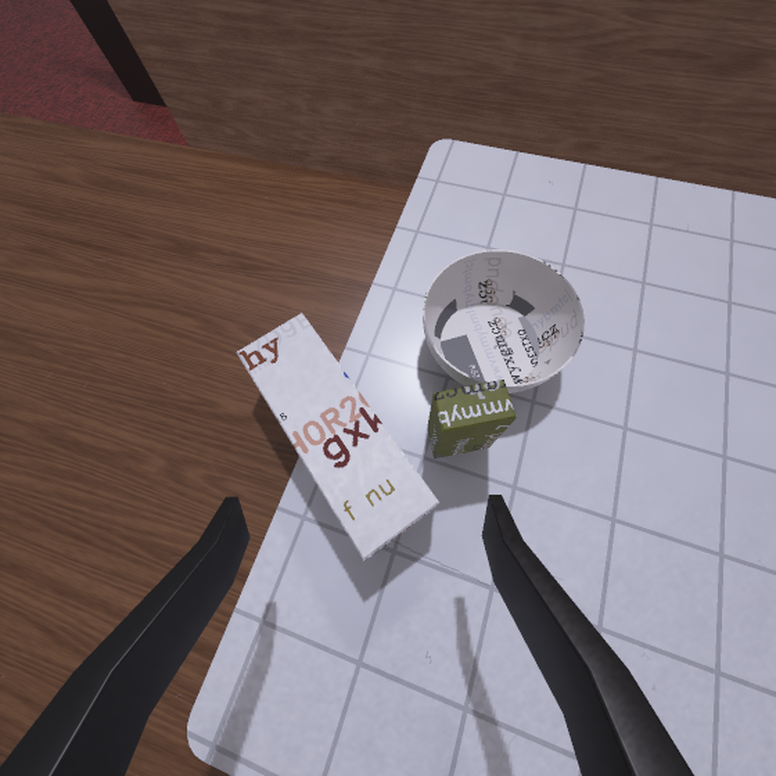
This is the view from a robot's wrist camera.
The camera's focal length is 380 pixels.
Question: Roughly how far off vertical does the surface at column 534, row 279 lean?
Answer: 13 degrees

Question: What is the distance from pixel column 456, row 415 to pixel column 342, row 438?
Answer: 56 mm

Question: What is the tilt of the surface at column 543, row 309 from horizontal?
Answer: 66 degrees

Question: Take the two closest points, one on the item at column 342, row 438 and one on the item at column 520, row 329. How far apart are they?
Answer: 47 mm

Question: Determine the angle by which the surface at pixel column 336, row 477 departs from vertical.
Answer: 90 degrees

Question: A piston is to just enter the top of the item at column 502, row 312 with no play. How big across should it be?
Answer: 85 mm

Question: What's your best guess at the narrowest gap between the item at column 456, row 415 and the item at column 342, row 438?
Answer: 17 mm

